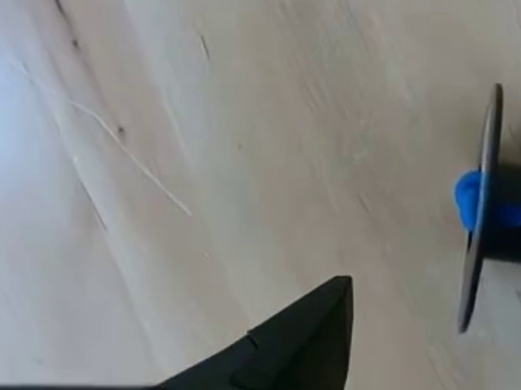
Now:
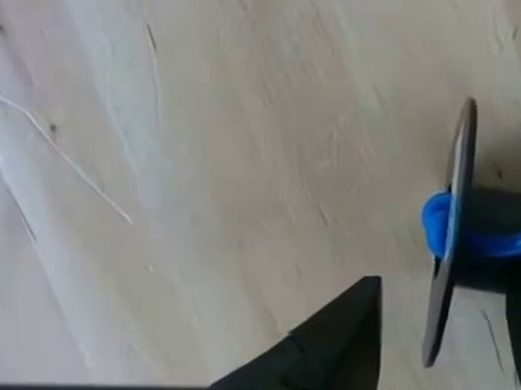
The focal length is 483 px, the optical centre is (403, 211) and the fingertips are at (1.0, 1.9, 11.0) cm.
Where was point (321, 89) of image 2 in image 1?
[357, 85]
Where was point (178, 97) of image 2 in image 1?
[229, 99]
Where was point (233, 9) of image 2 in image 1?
[276, 16]
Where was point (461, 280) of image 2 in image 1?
[490, 252]
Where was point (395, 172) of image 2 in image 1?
[429, 159]
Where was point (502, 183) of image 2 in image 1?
out of view
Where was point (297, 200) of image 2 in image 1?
[338, 190]
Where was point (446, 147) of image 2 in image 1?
[477, 134]
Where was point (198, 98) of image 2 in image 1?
[246, 99]
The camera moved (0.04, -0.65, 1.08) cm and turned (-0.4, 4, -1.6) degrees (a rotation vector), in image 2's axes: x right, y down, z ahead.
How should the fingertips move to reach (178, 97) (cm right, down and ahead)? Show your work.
Match in image 1: (229, 99)
Lens distortion: small
With the camera's turn undone = (229, 99) rotated by (0.4, -4, 1.6) degrees = (193, 87)
Parallax in x = 193 - 178 = 15 px
Pixels from centre = 193 - 403 = -210 px
Depth = (focal length * move right - pixels from centre * move ahead) / parallax = (483 * 0.04 - (-210) * 1.08) / 15 = (19.32 - (-226.8)) / 15 = 246.12 / 15 = 16.4 cm
Right of the camera = (x - centre x) * depth / focal length = (178 - 403) * 16.4 / 483 = -7.6 cm
Down from the camera = (y - centre y) * depth / focal length = (97 - 211) * 16.4 / 483 = -3.9 cm
Offset = (right, down, depth) - fingertips = (-7.6, -3.9, 16.4) - (1.0, 1.9, 11.0) = (-8.6, -5.8, 5.4) cm
Between the fingers? no
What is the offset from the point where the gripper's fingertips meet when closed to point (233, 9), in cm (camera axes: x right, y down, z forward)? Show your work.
Match in image 1: (276, 16)
Lens distortion: small
With the camera's turn undone = (276, 16) rotated by (0.4, -4, 1.6) degrees = (245, 4)
Parallax in x = 245 - 233 = 12 px
Pixels from centre = 245 - 403 = -158 px
Depth = (focal length * move right - pixels from centre * move ahead) / parallax = (483 * 0.04 - (-158) * 1.08) / 12 = (19.32 - (-170.64)) / 12 = 189.96 / 12 = 15.8 cm
Right of the camera = (x - centre x) * depth / focal length = (233 - 403) * 15.8 / 483 = -5.6 cm
Down from the camera = (y - centre y) * depth / focal length = (9 - 211) * 15.8 / 483 = -6.6 cm
Offset = (right, down, depth) - fingertips = (-5.6, -6.6, 15.8) - (1.0, 1.9, 11.0) = (-6.6, -8.5, 4.8) cm
Between the fingers? no
